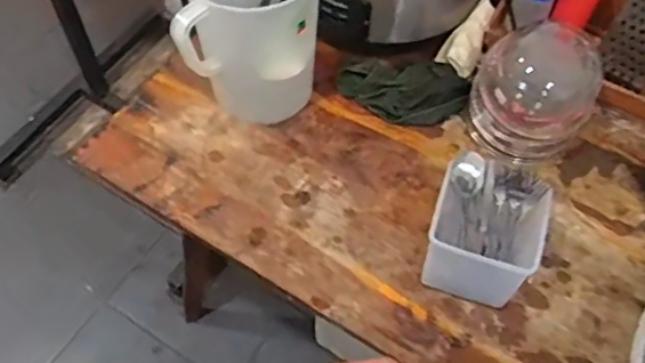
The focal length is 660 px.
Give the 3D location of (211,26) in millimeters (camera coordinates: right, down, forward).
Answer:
(-157, -220, 936)

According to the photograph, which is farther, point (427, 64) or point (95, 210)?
point (95, 210)

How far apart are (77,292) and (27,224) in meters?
0.249

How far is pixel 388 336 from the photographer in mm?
891

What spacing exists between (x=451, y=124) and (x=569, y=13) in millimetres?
306

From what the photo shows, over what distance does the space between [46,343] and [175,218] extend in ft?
2.760

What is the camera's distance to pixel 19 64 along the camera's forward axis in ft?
6.223

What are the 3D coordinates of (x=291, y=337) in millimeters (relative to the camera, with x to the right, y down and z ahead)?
(-73, 374, 1592)

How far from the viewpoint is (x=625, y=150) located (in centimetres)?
106.4

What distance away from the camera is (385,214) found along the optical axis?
99.6cm

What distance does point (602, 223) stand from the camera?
3.259 feet

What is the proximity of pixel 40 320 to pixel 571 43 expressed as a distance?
137.3cm

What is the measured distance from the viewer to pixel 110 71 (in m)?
2.071

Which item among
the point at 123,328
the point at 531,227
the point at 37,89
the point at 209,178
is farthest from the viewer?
the point at 37,89

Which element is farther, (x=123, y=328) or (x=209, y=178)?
(x=123, y=328)

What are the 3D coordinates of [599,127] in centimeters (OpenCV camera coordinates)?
(45.8, -9.0, 107.4)

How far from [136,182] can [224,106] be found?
18.1 cm

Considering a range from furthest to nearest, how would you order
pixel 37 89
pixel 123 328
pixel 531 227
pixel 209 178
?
1. pixel 37 89
2. pixel 123 328
3. pixel 209 178
4. pixel 531 227

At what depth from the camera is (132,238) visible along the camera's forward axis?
169.8cm

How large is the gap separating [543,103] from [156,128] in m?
0.591

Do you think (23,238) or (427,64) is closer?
(427,64)

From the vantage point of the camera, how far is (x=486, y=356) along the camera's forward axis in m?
0.876

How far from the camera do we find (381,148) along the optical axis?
3.413 feet
